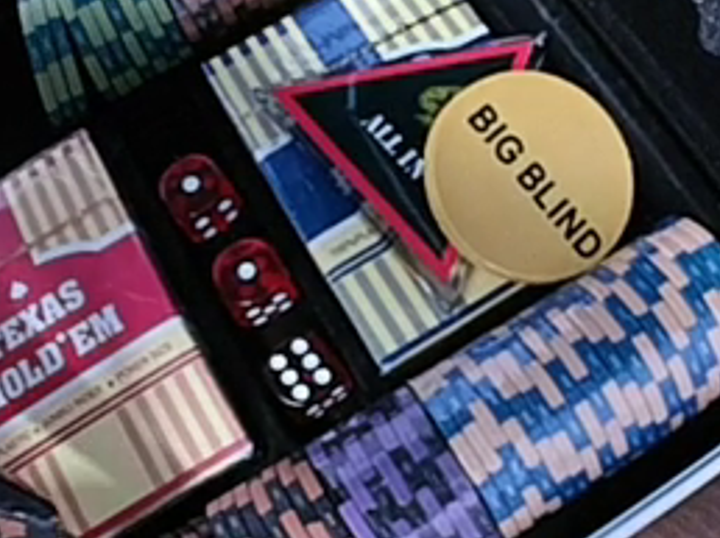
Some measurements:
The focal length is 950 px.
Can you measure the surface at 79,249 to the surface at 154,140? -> That's roughly 3.7 centimetres.
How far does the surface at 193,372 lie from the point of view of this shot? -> 20.6 centimetres.
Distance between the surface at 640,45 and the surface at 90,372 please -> About 14.3 centimetres.
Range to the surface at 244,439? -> The camera is 20.0 centimetres from the surface at 244,439.
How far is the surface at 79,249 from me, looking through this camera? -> 21.8 centimetres, roughly.
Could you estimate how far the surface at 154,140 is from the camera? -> 23.7 centimetres.
